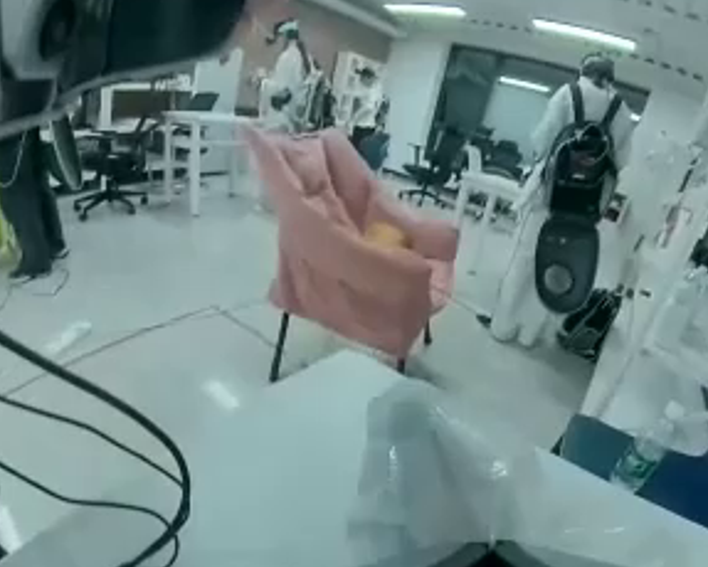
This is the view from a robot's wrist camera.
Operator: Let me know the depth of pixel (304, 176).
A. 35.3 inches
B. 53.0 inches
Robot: B.
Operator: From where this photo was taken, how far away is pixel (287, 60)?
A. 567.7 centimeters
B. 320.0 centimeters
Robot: B.
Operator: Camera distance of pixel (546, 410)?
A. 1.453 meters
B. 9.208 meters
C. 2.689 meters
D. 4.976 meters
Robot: A.
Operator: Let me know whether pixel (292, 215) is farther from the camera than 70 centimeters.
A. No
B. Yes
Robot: B.
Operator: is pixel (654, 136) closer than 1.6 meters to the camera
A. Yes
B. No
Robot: B.
